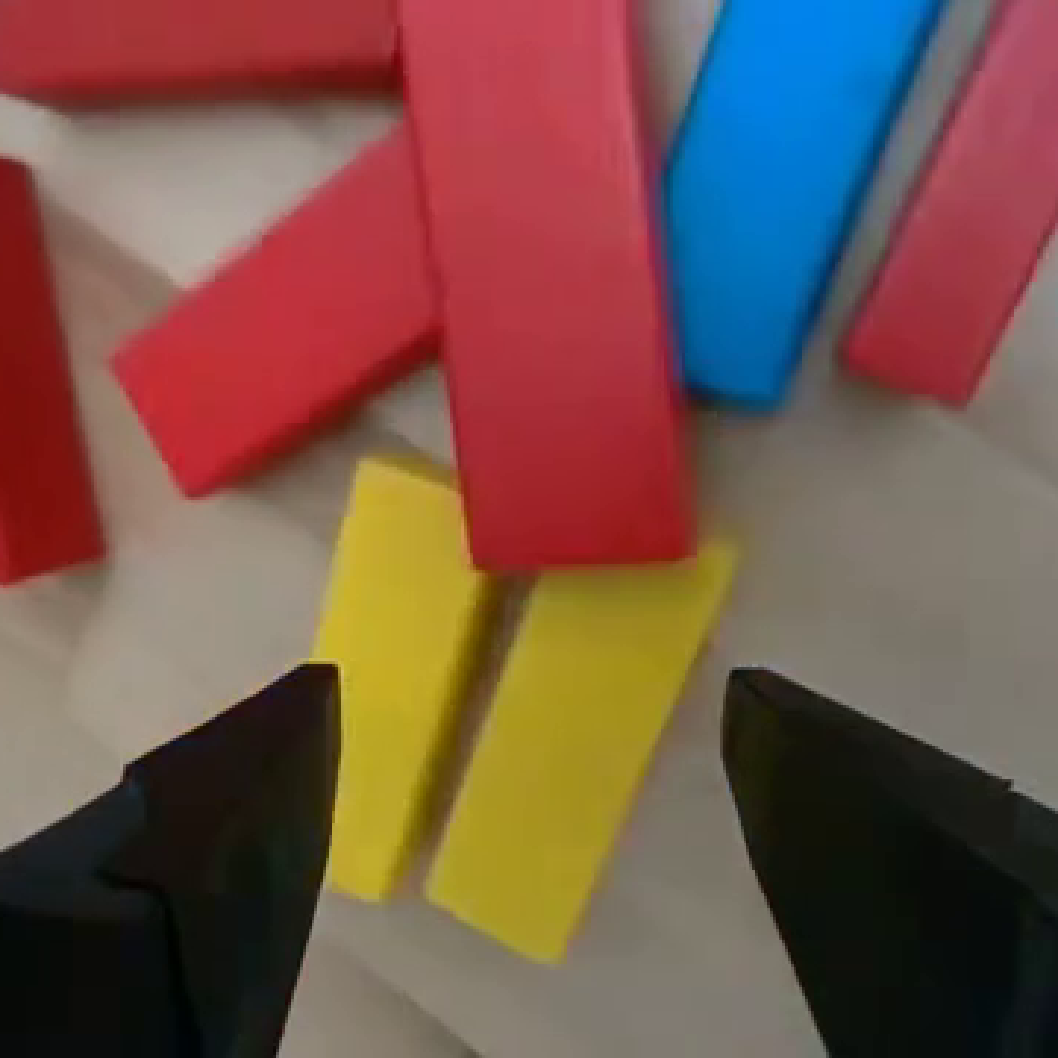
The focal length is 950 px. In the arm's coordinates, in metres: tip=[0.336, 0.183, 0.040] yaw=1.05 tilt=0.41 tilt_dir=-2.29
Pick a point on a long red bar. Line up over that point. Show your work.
Long red bar: at (539, 280)
Spot straight below the gripper: (613, 608)
Error right in the picture ≈ -0.009 m
Error up in the picture ≈ 0.046 m
Picture right, in the arm's axes = (cos(yaw), sin(yaw)) = (cos(1.05), sin(1.05)) = (0.498, 0.867)
Picture up, in the arm's axes = (-sin(yaw), cos(yaw)) = (-0.867, 0.498)
Move = error right × picture right + error up × picture up = -0.009 × (0.498, 0.867) + 0.046 × (-0.867, 0.498) = (-0.044, 0.015) m
New position = tip + move = (0.336, 0.183) + (-0.044, 0.015) = (0.292, 0.198) m
Length of the move = √((-0.044)² + 0.015²) = 0.046 m
Lined up to begin with (within 0.02 m)? 0.046 ≥ 0.02, so no
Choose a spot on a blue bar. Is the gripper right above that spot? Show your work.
Blue bar: at (789, 189)
Spot straight below the gripper: (613, 608)
Error right in the picture ≈ 0.019 m
Error up in the picture ≈ 0.058 m
Picture right, in the arm's axes = (cos(yaw), sin(yaw)) = (cos(1.05), sin(1.05)) = (0.498, 0.867)
Picture up, in the arm's axes = (-sin(yaw), cos(yaw)) = (-0.867, 0.498)
Move = error right × picture right + error up × picture up = 0.019 × (0.498, 0.867) + 0.058 × (-0.867, 0.498) = (-0.041, 0.045) m
New position = tip + move = (0.336, 0.183) + (-0.041, 0.045) = (0.295, 0.228) m
Length of the move = √((-0.041)² + 0.045²) = 0.061 m
Lined up (within 0.02 m)? 0.061 ≥ 0.02, so no
